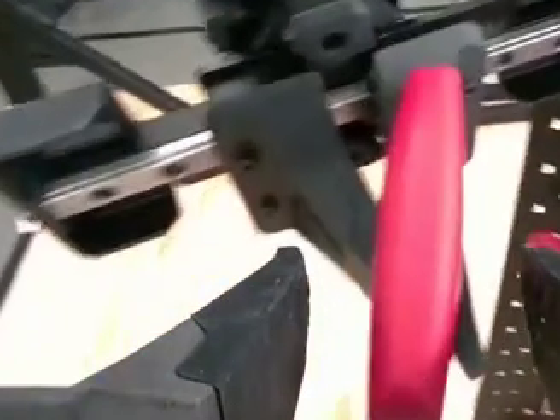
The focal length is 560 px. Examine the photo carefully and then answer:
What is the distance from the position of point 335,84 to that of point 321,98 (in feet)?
0.08

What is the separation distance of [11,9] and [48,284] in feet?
0.99

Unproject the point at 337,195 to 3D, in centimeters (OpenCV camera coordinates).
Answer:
(1.4, -0.4, 13.3)

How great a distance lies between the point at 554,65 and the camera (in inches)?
6.87

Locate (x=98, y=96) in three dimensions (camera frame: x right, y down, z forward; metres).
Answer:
(-0.046, -0.029, 0.149)

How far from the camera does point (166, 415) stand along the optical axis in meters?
0.05

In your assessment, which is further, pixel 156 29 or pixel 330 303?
pixel 156 29

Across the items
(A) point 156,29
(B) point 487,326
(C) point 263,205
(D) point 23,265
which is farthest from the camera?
(A) point 156,29

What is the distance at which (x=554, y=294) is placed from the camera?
8.3cm

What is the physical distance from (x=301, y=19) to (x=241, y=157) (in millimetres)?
40

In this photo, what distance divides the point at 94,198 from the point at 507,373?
30.7cm

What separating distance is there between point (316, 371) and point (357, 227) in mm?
408

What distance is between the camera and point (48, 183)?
161 mm

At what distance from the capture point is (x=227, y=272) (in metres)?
0.62

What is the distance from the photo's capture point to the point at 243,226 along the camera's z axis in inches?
26.18

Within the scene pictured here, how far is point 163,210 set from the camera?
185 millimetres

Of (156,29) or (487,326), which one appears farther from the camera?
(156,29)

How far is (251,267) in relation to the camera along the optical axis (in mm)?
617

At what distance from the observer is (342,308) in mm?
555

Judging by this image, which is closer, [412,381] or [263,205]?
[412,381]

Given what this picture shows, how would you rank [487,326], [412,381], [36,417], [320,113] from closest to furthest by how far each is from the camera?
[36,417]
[412,381]
[320,113]
[487,326]

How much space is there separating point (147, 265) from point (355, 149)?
1.672 ft

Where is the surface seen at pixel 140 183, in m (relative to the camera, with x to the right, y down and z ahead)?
(-0.038, -0.008, 0.163)
